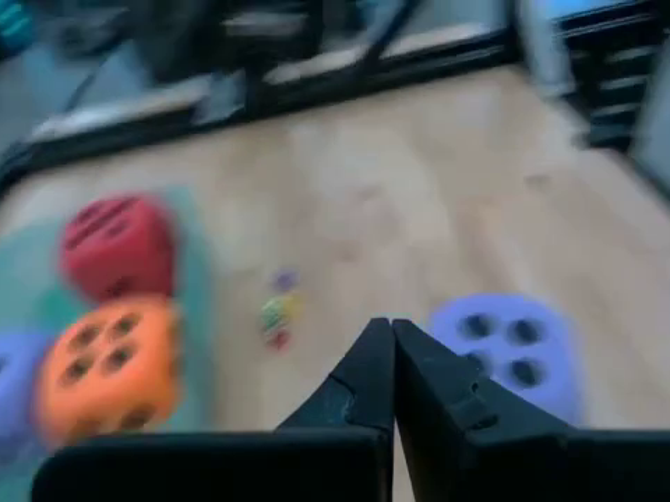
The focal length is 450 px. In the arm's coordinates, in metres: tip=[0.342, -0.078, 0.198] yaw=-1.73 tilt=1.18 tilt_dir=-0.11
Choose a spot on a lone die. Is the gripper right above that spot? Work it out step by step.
Lone die: pixel (501, 347)
Spot straight below the gripper: below the picture
Error right in the picture ≈ 0.054 m
Error up in the picture ≈ 0.073 m
Picture right, in the arm's axes = (cos(yaw), sin(yaw)) = (cos(-1.73), sin(-1.73)) = (-0.159, -0.987)
Picture up, in the arm's axes = (-sin(yaw), cos(yaw)) = (0.987, -0.159)
Move = error right × picture right + error up × picture up = 0.054 × (-0.159, -0.987) + 0.073 × (0.987, -0.159) = (0.063, -0.065) m
New position = tip + move = (0.342, -0.078) + (0.063, -0.065) = (0.405, -0.143) m
Length of the move = √(0.063² + (-0.065)²) = 0.091 m
Lined up (within 0.02 m)? 0.091 ≥ 0.02, so no
